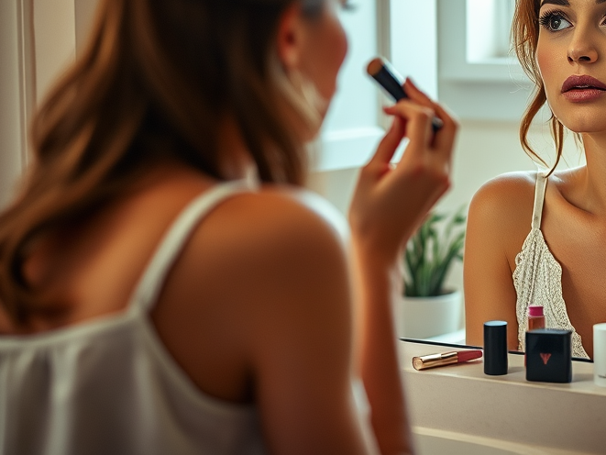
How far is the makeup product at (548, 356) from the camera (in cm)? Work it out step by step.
Endpoints: (548, 328), (548, 382)
Actual size ≈ 5.0 cm
Apparent size = 382 − 328 = 54 px
Focal length ≈ 1010 px
Distance = focal length × actual size / apparent size = 1010 × 5.0 / 54 = 93.5 cm
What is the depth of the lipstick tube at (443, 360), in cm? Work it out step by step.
Endpoints: (412, 364), (482, 353)
Actual size ≈ 7.0 cm
Apparent size = √((482 − 412)² + (364 − 353)²) = 71 px
Distance = focal length × actual size / apparent size = 1010 × 7.0 / 71 = 99.6 cm
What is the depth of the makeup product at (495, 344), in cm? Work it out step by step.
Endpoints: (494, 320), (495, 375)
Actual size ≈ 5.3 cm
Apparent size = √((495 − 494)² + (375 − 320)²) = 55 px
Distance = focal length × actual size / apparent size = 1010 × 5.3 / 55 = 97.3 cm
